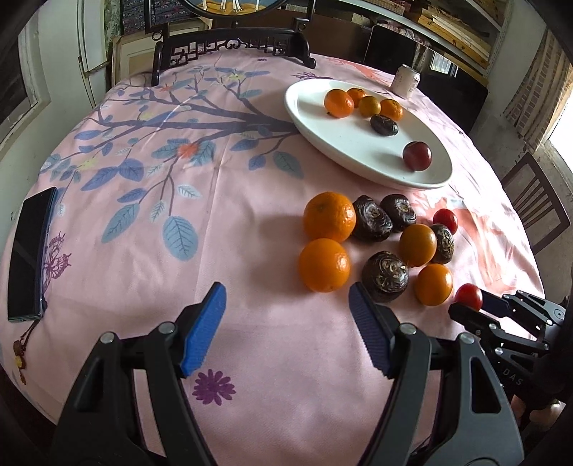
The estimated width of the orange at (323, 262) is 3.5 cm.
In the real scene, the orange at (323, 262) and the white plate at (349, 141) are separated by 18.3 cm, point to point.
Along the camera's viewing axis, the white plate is 25.3 cm out.
